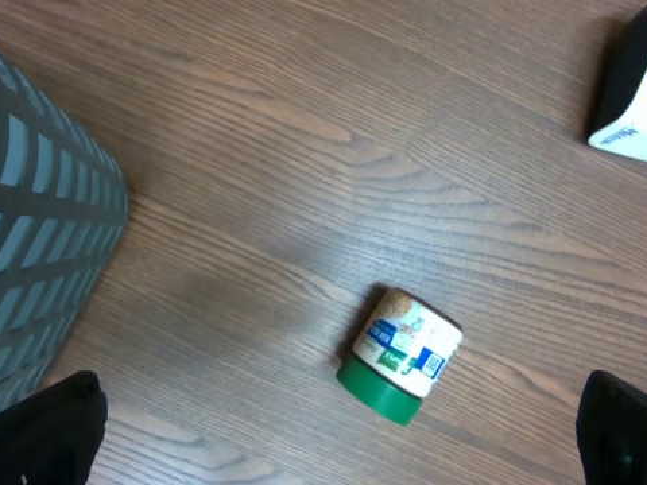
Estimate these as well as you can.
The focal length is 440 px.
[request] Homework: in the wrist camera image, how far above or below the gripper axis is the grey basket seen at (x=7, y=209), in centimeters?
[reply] up by 1.5
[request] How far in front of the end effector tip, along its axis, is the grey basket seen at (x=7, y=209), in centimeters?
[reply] 7.4
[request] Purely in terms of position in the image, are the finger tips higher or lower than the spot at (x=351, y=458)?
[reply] higher
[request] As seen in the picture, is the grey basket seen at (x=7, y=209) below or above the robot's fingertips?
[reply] above
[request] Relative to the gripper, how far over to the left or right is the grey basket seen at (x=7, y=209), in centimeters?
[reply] left by 11.1
